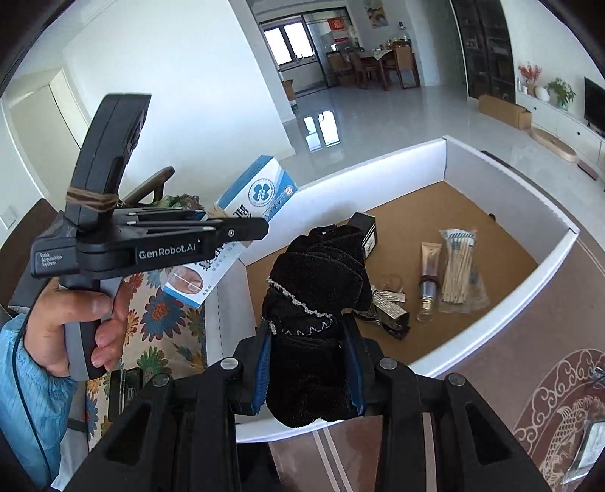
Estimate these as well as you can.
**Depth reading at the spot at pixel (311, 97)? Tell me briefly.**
Depth: 3.49 metres.

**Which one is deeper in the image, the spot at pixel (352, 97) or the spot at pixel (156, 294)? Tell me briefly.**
The spot at pixel (352, 97), it's more distant.

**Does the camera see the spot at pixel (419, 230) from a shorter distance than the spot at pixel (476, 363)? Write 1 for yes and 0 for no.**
0

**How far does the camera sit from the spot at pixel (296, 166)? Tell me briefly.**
That's 1.79 metres.

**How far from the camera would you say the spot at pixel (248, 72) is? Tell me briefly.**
It's 1.38 metres away.

